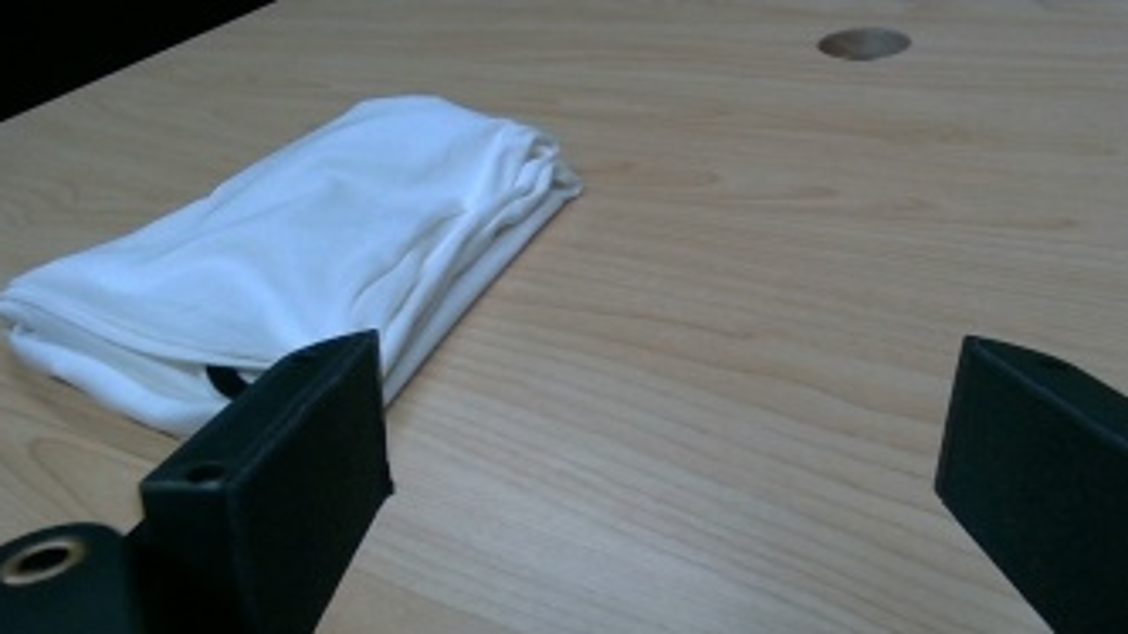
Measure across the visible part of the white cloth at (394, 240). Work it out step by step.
True size ≈ 20.0 cm
Endpoints: (91, 396), (562, 155)
Size in the image = √((562 - 91)² + (396 - 155)²) = 529 px
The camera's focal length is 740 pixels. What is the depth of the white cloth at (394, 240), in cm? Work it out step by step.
Distance from the camera = focal length · true size / size in the image = 740 · 20.0 / 529 = 28.0 cm
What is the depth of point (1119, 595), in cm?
6.8
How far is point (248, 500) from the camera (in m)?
0.064
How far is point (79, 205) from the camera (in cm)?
39.4
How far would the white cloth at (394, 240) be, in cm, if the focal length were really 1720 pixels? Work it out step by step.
Distance from the camera = focal length · true size / size in the image = 1720 · 20.0 / 529 = 65.0 cm
